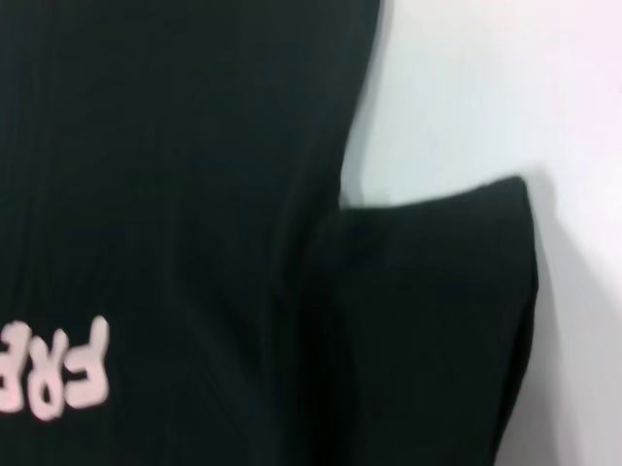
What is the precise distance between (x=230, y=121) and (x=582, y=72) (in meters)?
0.18

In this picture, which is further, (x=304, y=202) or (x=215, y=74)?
(x=215, y=74)

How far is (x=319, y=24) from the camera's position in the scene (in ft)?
0.99

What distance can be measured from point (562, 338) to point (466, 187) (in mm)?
68

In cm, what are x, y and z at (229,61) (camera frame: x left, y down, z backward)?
(4.9, -9.7, -33.3)

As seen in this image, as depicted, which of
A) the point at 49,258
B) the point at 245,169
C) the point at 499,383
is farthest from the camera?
the point at 49,258

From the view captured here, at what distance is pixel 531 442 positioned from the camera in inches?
7.88

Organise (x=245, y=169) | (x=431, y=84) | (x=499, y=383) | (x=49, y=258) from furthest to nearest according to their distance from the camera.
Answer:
(x=49, y=258)
(x=245, y=169)
(x=431, y=84)
(x=499, y=383)

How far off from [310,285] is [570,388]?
0.373 ft

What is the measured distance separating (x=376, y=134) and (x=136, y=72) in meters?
0.19

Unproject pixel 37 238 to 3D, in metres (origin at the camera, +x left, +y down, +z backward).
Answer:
(0.187, 0.003, -0.398)

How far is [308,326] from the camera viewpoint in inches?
10.25

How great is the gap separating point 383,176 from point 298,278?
0.06 meters

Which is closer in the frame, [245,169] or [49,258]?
[245,169]

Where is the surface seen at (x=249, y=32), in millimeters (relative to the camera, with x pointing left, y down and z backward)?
(38, -113, -330)

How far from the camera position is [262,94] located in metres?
0.31

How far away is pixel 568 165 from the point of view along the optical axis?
217mm

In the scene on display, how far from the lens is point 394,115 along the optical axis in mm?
264

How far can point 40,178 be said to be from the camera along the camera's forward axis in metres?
0.41

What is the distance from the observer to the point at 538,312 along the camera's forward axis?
0.687ft

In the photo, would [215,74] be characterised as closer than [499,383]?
No

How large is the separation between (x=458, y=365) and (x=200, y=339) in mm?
133

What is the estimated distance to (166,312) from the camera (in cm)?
31.2
